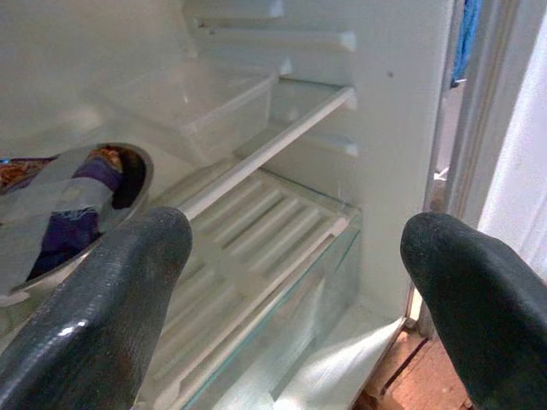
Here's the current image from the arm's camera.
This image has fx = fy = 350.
Can you tell how far pixel [438, 109] is from the camera? No need to be exact. approximately 332 millimetres
please estimate depth for pixel [459, 340]
No need to be exact. approximately 75 millimetres
Depth reading at pixel [498, 207]? No need to be exact. approximately 357 millimetres
Figure out whether pixel [63, 214] or pixel [308, 356] is nearer the camera. pixel [63, 214]
From the camera, how far is pixel [466, 203]? No need to be exact. approximately 380 millimetres
Depth to pixel [296, 93], please. No need to be exact. approximately 411 millimetres
Pixel [466, 203] and pixel [498, 207]: distance? No need to be exact. approximately 32 millimetres
How far are pixel [308, 356] and pixel [63, 214] from each other? No need to be exact. approximately 452 millimetres
